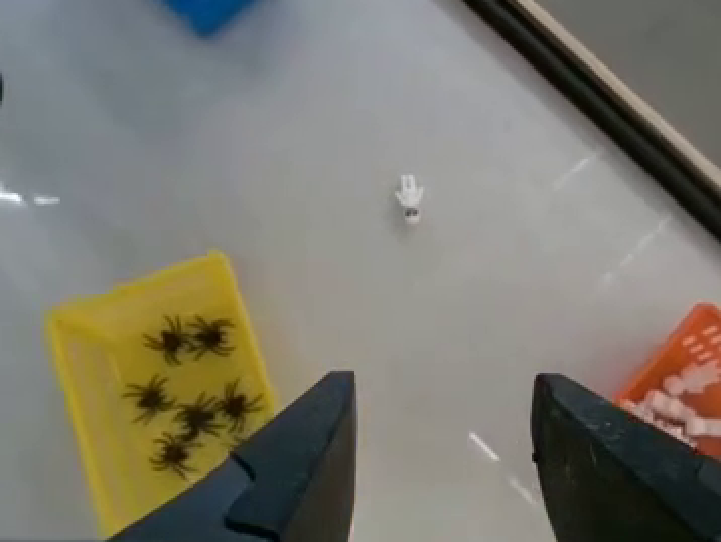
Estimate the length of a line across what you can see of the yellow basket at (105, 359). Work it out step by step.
Actual size ≈ 11.7 cm
Edge pixels: (74, 424), (260, 358)
Size in pixels = √((260 − 74)² + (424 − 358)²) = 197 px
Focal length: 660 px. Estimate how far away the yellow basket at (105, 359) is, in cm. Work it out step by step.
Distance from the camera = focal length × actual size / size in pixels = 660 × 11.7 / 197 = 39.2 cm
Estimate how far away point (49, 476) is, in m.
0.419
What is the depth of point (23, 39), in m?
0.486
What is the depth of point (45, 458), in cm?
42.2
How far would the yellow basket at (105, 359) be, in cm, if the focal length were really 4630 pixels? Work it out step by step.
Distance from the camera = focal length × actual size / size in pixels = 4630 × 11.7 / 197 = 275.0 cm
